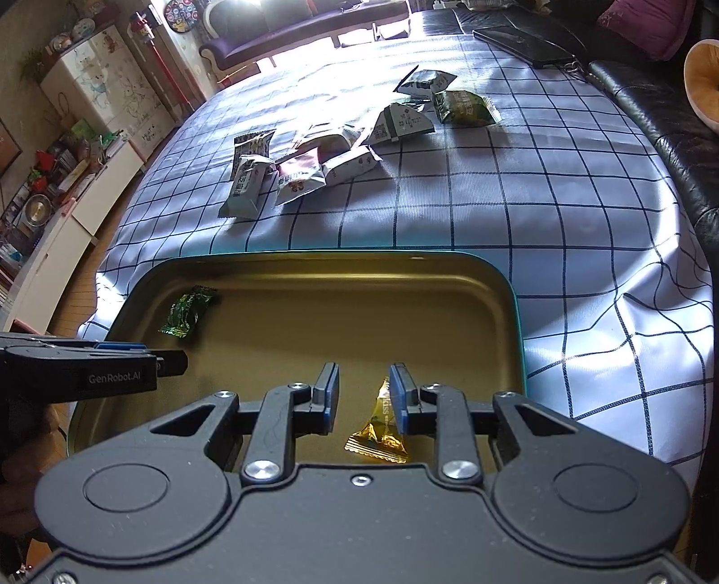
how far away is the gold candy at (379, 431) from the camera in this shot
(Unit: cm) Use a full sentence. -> The estimated depth of the gold candy at (379, 431) from the camera is 17.6cm.
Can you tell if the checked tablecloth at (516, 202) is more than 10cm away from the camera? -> Yep
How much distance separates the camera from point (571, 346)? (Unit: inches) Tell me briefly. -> Along the camera's viewing axis, point (571, 346) is 6.5in out.
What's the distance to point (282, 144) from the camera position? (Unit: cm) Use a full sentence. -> Seen from the camera, point (282, 144) lies at a depth of 35.3cm.
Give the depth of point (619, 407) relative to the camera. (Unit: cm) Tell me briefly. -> The camera is separated from point (619, 407) by 12.2cm.
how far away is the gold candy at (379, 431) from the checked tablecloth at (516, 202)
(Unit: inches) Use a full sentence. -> A straight line from the checked tablecloth at (516, 202) to the gold candy at (379, 431) would be 7.4in long.
